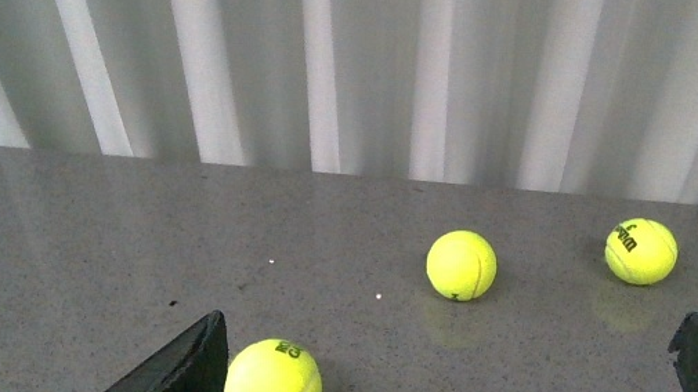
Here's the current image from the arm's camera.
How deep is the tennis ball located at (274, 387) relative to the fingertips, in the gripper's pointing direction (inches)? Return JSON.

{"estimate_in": 7.3}

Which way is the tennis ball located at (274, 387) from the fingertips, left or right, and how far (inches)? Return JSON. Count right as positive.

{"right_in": -3.6}

